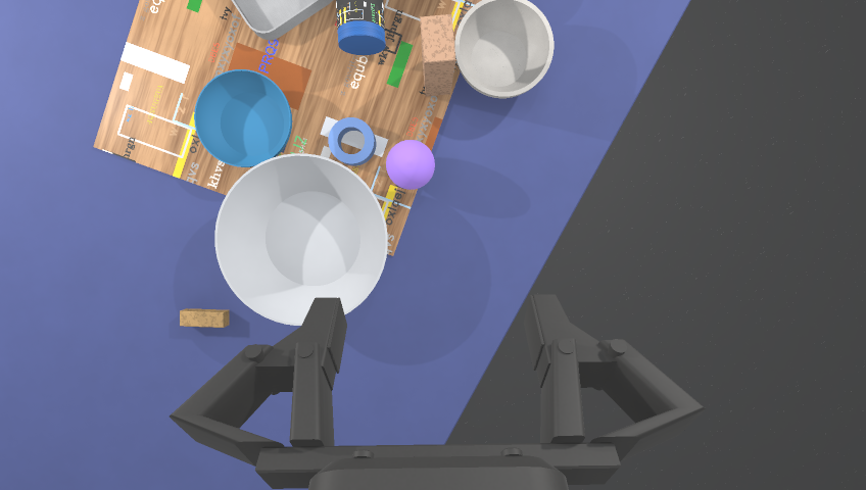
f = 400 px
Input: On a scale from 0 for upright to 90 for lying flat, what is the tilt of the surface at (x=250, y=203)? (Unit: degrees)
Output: 40 degrees
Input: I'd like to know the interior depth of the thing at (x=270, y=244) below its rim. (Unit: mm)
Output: 44 mm
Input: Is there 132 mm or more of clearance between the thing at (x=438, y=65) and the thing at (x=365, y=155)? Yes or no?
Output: no
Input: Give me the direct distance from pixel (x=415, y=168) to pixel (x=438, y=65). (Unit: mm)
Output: 106 mm
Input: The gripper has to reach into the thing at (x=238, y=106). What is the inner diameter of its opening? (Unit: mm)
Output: 107 mm
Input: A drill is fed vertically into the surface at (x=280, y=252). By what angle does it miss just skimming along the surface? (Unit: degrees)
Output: 90 degrees
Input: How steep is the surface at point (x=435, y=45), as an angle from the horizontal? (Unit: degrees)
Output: 0 degrees
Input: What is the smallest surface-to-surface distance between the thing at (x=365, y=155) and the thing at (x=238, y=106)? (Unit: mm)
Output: 42 mm
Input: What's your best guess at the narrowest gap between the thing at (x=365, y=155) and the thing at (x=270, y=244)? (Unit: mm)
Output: 22 mm
